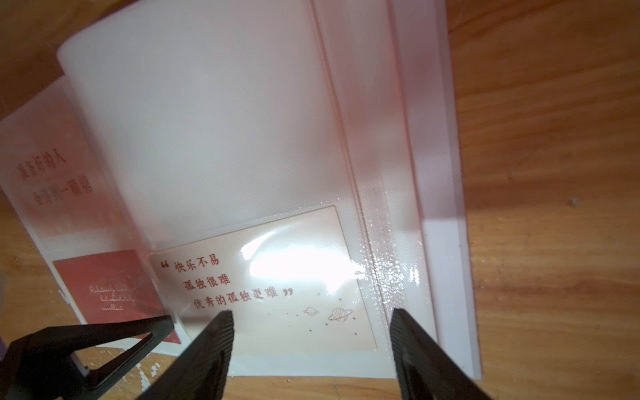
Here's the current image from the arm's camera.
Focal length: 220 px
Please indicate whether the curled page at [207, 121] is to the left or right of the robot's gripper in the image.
left
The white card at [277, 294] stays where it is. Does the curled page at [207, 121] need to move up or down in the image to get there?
down
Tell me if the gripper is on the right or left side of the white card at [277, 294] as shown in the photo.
right
